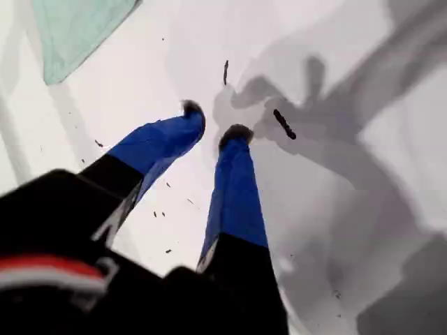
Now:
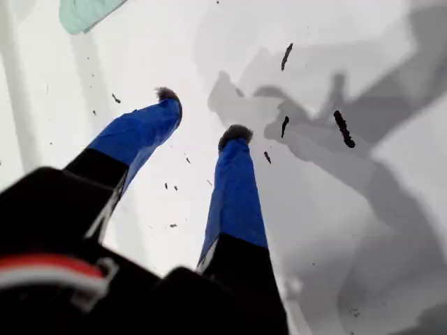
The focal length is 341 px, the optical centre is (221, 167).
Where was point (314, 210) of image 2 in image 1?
[281, 204]
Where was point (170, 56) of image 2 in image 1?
[141, 99]
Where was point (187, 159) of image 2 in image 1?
[168, 185]
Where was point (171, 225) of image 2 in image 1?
[166, 251]
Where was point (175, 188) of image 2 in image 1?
[163, 214]
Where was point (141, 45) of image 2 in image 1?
[117, 95]
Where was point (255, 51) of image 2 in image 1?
[205, 77]
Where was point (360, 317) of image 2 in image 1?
[341, 299]
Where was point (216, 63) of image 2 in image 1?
[177, 95]
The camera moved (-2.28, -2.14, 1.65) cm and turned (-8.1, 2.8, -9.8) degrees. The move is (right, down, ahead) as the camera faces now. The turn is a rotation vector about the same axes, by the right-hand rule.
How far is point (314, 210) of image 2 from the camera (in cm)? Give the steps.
Same point in image 1: (281, 204)
Lens distortion: small
Without the rotation = (281, 204) rotated by (8.1, -2.8, 9.8) degrees = (261, 164)
Parallax in x = 261 - 314 = -53 px
Pixels from centre = 261 - 221 = 40 px
Depth = (focal length × move right - pixels from centre × move ahead) / parallax = (341 × (-2.28) - 40 × 1.65) / (-53) = (-777.48 - 66) / (-53) = -843.48 / (-53) = 15.9 cm
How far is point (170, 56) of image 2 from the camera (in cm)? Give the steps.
Same point in image 1: (141, 99)
Lens distortion: small
Without the rotation = (141, 99) rotated by (8.1, -2.8, 9.8) degrees = (137, 31)
Parallax in x = 137 - 170 = -33 px
Pixels from centre = 137 - 221 = -84 px
Depth = (focal length × move right - pixels from centre × move ahead) / parallax = (341 × (-2.28) - (-84) × 1.65) / (-33) = (-777.48 - (-138.6)) / (-33) = -638.88 / (-33) = 19.4 cm
